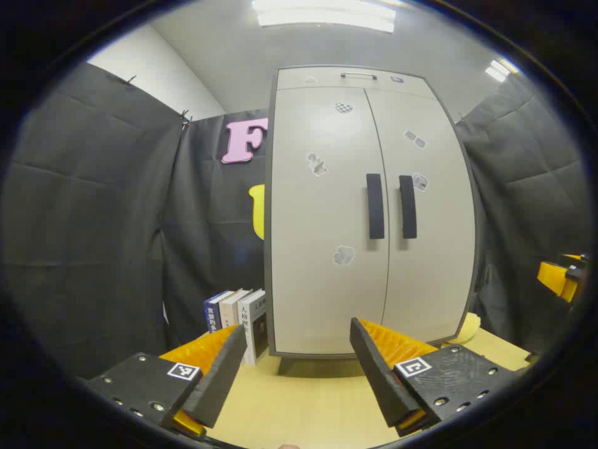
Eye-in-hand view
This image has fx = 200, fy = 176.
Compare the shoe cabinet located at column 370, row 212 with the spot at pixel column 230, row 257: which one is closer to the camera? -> The shoe cabinet located at column 370, row 212.
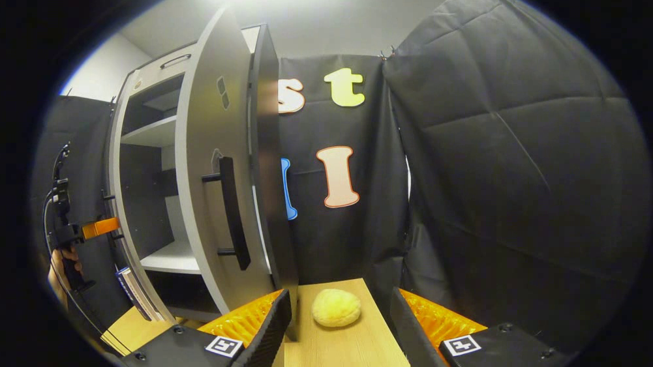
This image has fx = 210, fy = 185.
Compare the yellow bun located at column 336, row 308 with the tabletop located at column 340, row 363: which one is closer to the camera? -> The tabletop.
